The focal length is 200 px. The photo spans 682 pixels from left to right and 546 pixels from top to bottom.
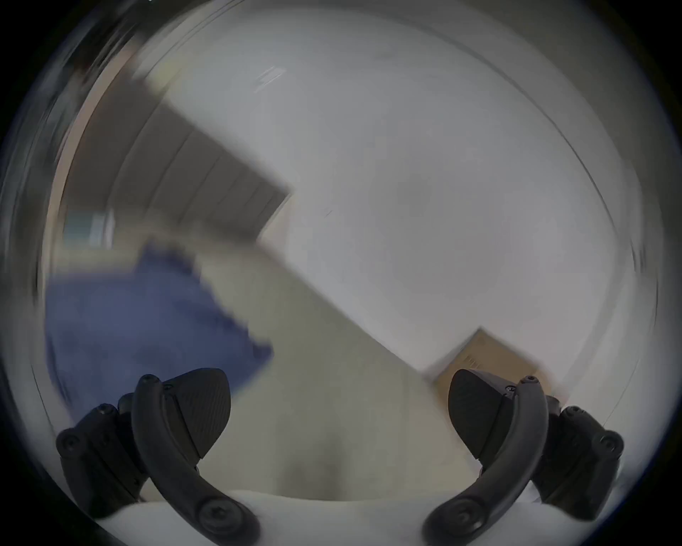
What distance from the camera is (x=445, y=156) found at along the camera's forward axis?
1053mm

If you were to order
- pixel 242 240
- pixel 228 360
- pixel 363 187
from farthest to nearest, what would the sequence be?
pixel 363 187 → pixel 242 240 → pixel 228 360

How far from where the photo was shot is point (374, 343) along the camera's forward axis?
1.064 meters

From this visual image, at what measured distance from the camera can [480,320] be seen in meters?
1.092

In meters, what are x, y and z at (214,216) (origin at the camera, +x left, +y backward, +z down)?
(0.543, -0.729, -0.244)

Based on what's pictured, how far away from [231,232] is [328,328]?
67.2 centimetres

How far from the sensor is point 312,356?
1.935 ft

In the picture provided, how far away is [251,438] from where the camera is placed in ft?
0.792

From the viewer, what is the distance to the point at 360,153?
1.132 metres

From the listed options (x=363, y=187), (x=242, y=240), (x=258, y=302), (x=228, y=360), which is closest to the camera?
(x=228, y=360)

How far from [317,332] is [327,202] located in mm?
792

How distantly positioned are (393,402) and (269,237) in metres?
1.152

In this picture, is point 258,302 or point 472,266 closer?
point 258,302

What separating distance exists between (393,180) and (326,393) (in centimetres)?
115.3

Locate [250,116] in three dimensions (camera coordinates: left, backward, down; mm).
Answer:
(746, -1215, -1297)

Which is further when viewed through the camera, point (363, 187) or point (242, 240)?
point (363, 187)

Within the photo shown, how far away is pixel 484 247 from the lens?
106.1 centimetres

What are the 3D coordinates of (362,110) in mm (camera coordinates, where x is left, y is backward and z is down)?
(-144, -1102, -1143)

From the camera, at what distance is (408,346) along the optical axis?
1166 mm

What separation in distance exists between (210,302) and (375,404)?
575 mm

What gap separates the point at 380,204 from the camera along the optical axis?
3.744ft

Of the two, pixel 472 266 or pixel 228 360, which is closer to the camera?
pixel 228 360

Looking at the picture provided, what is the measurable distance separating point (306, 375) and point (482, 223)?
50.31 inches
